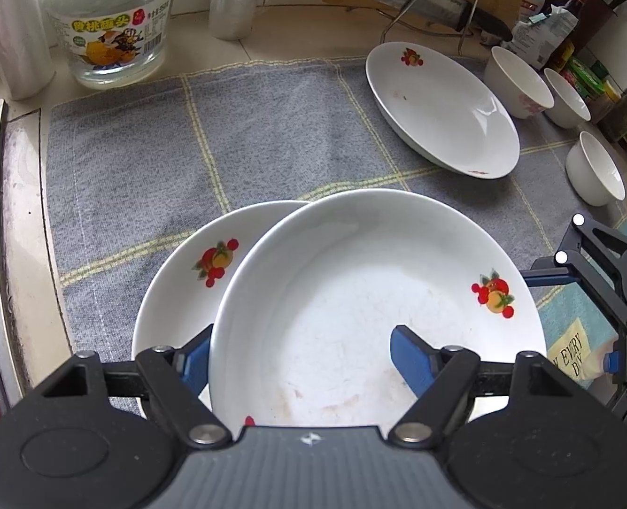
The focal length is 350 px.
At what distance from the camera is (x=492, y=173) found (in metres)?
0.282

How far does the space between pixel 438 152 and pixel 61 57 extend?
38.7cm

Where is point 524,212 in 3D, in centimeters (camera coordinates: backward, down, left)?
(-32.0, -4.4, -22.4)

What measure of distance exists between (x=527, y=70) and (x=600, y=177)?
7.53 inches

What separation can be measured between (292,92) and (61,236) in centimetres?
21.8

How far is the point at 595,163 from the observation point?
0.382 meters

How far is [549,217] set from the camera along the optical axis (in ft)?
1.094

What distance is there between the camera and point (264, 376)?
5.68 inches

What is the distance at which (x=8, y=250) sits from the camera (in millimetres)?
171

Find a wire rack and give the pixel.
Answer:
[432, 3]

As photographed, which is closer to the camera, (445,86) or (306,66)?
(306,66)

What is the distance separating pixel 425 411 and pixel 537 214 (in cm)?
34.9

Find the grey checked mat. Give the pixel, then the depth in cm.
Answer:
[267,130], 26.0 cm

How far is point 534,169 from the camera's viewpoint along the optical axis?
0.359 metres

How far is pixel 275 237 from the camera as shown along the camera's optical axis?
14.6 centimetres

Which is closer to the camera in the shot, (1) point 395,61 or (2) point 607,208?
(1) point 395,61

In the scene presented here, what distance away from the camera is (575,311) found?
0.292m

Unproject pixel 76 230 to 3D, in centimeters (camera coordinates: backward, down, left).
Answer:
(-19.1, -1.5, 15.5)

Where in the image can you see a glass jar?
(112, 21)

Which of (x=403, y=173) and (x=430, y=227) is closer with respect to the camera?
(x=430, y=227)
